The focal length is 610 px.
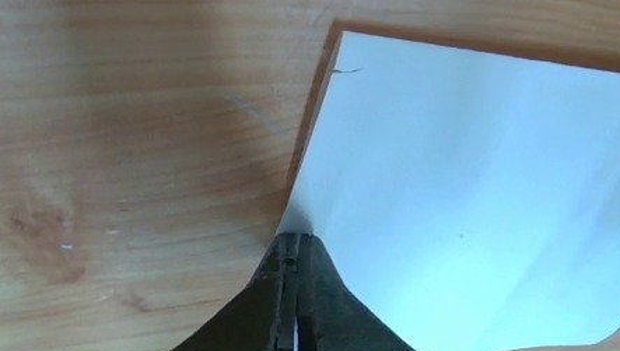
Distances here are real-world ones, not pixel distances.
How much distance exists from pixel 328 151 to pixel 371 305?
2.44 inches

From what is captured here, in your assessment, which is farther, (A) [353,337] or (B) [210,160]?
(B) [210,160]

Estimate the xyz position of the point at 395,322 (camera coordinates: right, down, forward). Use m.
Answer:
(0.026, 0.045, 0.185)

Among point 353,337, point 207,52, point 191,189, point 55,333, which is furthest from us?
point 55,333

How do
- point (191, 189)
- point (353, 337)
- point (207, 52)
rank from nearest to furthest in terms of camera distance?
point (353, 337), point (207, 52), point (191, 189)

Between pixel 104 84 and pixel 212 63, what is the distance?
2.0 cm

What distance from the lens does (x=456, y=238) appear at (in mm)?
164

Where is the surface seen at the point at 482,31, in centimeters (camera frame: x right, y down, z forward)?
(3.5, -2.9, 12.2)

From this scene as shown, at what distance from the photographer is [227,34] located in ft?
0.361

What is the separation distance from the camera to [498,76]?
13.0 centimetres

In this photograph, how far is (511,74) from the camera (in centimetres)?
13.1

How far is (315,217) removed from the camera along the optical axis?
146 mm

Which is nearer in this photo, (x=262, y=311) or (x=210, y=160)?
(x=262, y=311)

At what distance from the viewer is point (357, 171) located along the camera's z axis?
139mm

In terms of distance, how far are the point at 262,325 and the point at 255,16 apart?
2.16 inches

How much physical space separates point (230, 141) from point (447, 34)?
0.049 m

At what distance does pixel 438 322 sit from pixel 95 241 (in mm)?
108

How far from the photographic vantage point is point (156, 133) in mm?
121

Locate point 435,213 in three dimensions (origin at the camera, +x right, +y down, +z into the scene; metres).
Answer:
(0.032, 0.010, 0.155)

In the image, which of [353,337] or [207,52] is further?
[207,52]

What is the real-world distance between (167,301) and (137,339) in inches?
0.66

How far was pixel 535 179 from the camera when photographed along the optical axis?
0.155m

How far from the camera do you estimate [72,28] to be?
0.338 feet
